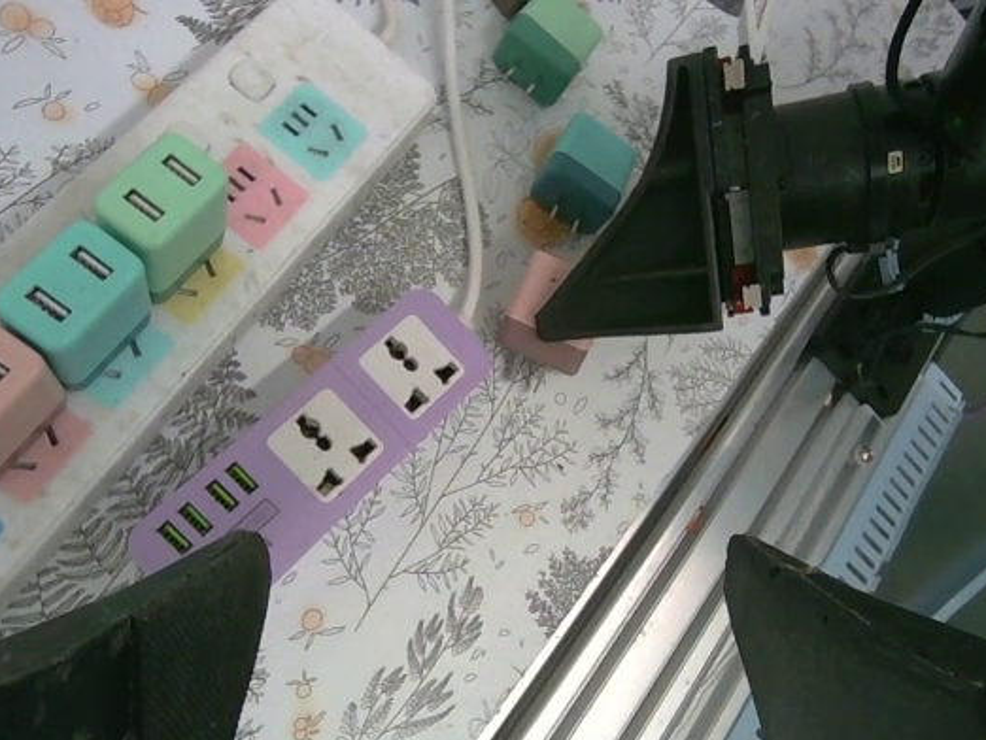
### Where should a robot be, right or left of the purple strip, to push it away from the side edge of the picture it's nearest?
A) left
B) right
A) left

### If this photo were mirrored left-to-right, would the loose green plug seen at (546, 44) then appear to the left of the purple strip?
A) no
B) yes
B) yes

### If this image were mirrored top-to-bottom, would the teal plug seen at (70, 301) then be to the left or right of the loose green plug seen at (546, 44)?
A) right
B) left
B) left

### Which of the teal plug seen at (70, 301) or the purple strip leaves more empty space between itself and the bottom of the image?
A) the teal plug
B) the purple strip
A) the teal plug

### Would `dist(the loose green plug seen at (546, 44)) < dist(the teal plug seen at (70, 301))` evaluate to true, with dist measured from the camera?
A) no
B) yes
A) no

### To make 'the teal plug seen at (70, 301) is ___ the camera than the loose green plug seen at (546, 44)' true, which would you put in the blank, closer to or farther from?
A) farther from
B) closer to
B) closer to

